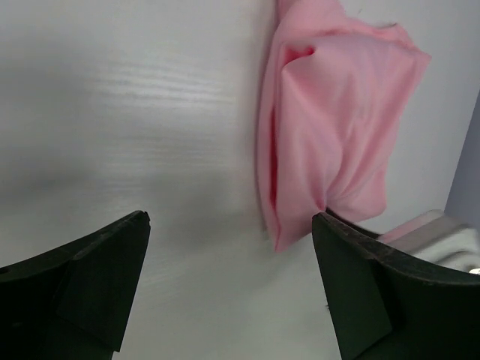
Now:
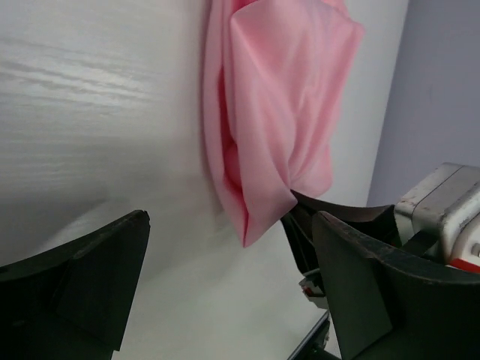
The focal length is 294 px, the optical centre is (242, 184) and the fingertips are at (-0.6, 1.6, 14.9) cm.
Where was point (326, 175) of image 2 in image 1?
[378, 198]
